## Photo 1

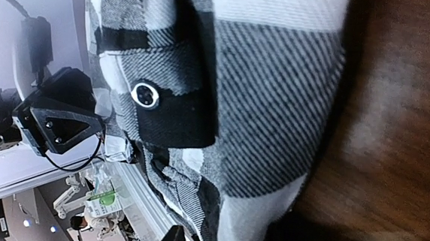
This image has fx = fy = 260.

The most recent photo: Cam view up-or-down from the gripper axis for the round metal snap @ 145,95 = up
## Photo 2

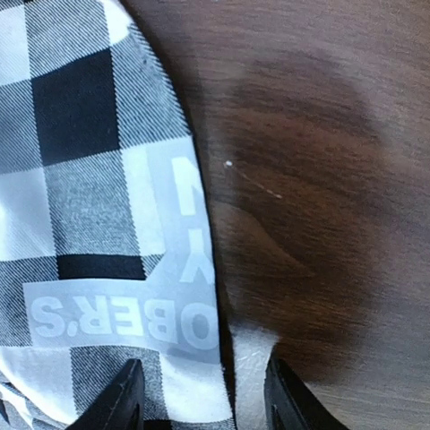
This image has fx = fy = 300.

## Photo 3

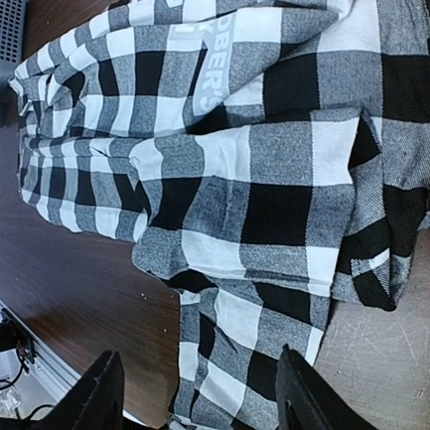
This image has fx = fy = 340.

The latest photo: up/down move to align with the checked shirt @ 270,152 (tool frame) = up 27 millimeters
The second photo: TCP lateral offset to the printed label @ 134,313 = left 25 millimeters
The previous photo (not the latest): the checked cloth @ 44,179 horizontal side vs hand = left
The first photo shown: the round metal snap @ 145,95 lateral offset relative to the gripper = left 30 millimeters
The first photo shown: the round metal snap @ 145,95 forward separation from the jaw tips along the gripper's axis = 21 millimeters
